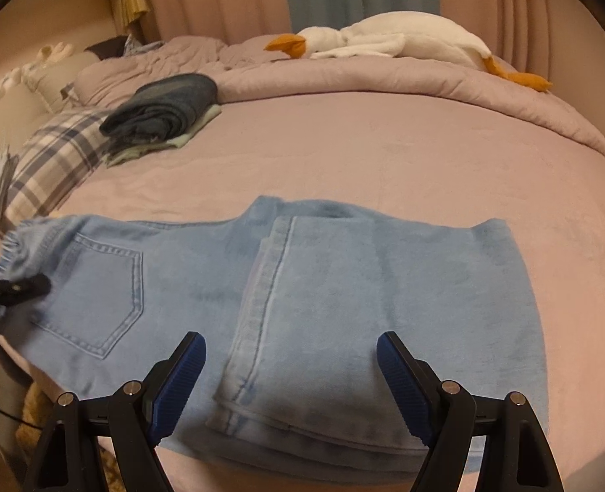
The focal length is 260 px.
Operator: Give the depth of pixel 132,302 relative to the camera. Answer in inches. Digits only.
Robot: 7.4
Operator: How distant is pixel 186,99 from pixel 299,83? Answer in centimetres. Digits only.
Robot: 25.6
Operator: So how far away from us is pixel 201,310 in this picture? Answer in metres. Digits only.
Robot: 0.182
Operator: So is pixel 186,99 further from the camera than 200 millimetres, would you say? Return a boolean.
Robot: true
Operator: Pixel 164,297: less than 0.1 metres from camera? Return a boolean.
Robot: false
